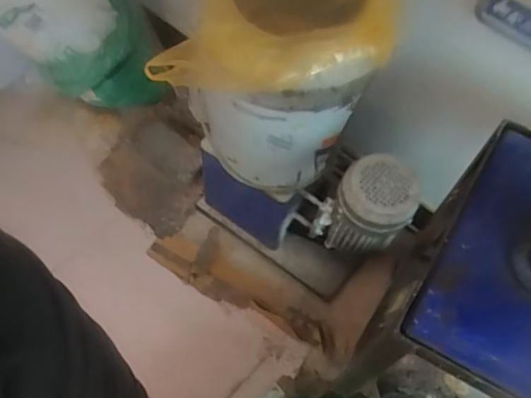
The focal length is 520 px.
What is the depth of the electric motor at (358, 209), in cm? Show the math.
Edges: (398, 159), (329, 250)
Actual size ≈ 26.6 cm
Size in the image = √((398 - 329)² + (250 - 159)²) = 114 px
Depth = focal length · actual size / size in the image = 520 · 26.6 / 114 = 121.3 cm
